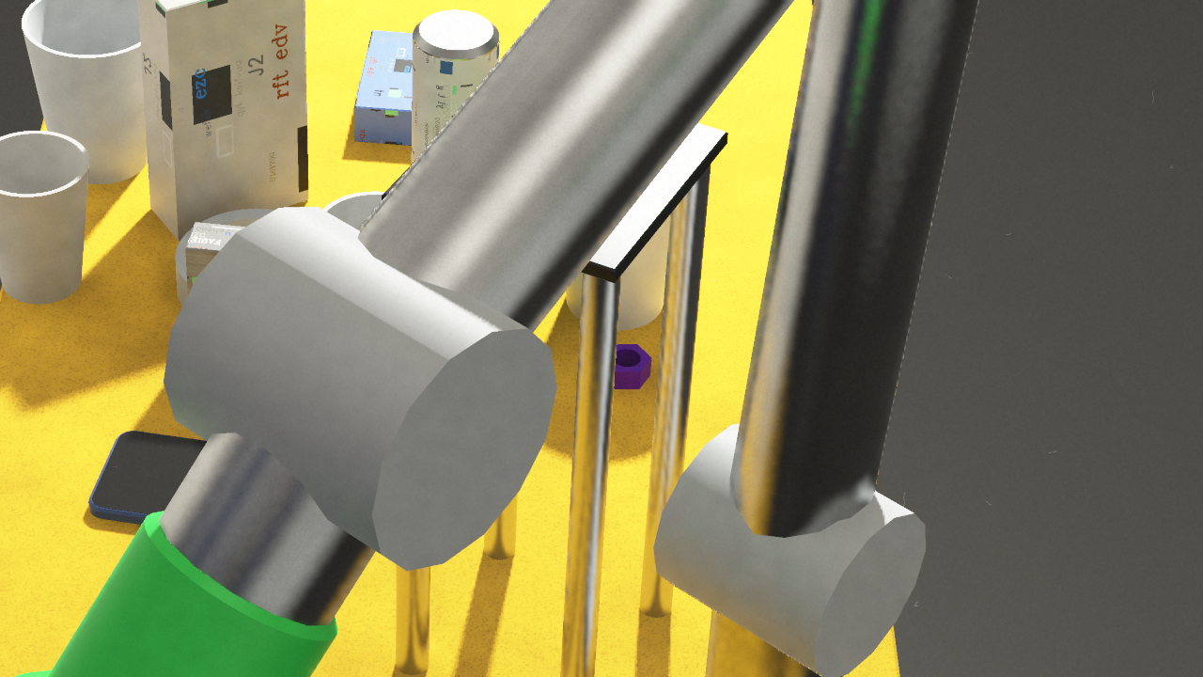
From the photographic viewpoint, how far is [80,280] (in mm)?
1733

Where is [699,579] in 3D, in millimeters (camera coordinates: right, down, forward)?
(44, 108, 1275)

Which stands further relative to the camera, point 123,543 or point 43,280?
point 43,280

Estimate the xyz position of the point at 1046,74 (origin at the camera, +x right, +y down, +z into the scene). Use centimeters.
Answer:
(53.3, -31.6, 341.6)

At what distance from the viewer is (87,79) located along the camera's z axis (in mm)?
1755

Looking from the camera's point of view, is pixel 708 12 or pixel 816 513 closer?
pixel 708 12

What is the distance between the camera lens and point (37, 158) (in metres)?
1.72

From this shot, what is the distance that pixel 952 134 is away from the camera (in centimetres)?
330.6

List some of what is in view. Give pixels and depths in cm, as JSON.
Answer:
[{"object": "cup", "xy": [91, 84], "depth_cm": 175.7}]

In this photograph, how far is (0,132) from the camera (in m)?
3.22

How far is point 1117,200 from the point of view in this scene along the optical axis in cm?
321.9

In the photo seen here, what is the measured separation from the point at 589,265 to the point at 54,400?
0.50 metres

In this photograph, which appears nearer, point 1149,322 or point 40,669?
point 40,669

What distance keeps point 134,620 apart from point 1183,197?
249.1 centimetres

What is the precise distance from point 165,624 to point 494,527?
674 millimetres

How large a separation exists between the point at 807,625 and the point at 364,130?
71.6cm

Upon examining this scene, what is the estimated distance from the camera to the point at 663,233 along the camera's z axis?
1.68 metres

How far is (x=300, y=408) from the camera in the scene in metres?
0.86
